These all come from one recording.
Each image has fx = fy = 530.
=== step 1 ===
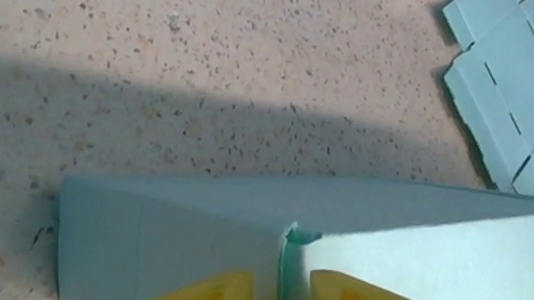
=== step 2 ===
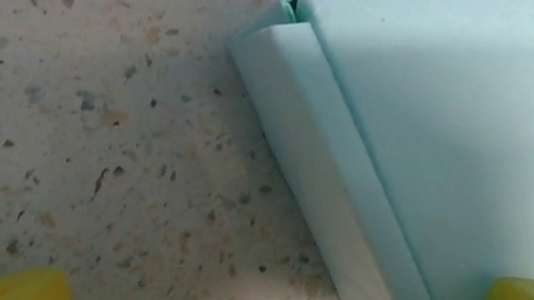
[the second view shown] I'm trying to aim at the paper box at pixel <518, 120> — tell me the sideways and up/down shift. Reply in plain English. Needs 42 millimeters right and 28 millimeters up to point at the paper box at pixel <518, 120>.
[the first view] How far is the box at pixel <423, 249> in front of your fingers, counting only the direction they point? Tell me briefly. About 25 millimeters.
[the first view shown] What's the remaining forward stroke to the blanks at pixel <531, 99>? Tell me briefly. 355 millimeters forward.
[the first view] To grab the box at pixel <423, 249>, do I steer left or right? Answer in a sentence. The answer is right.
